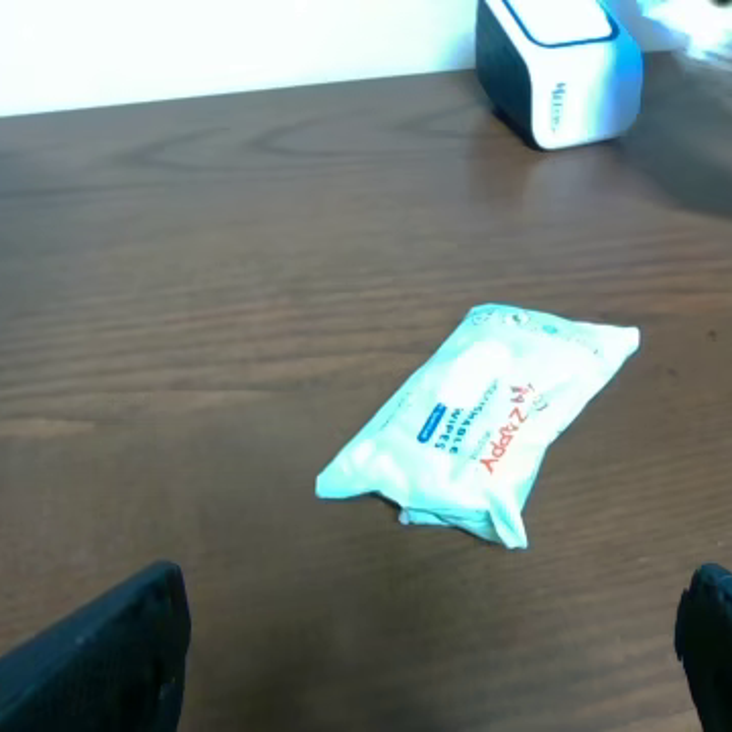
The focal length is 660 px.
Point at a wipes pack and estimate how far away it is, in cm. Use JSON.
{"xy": [446, 454], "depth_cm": 24.4}
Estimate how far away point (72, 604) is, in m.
0.226
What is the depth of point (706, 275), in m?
0.364
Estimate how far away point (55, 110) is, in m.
0.514
